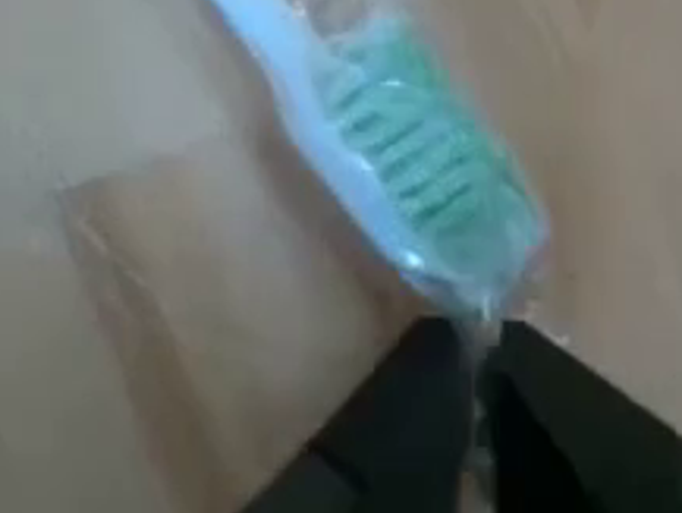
The green toothbrush seen at [312, 58] lies at roughly 109 mm from the camera.
Measured from the camera, point [331, 429] is 79 mm away.
The direct distance between the green toothbrush seen at [312, 58] and point [278, 146] works out to 10 mm.
In this image, the depth of point [278, 146] is roughly 108 mm.
Looking through the camera, point [460, 83] is about 114 mm away.
Point [67, 180] is at a depth of 103 mm.
The z-distance from the camera to point [507, 184] is 113 mm.
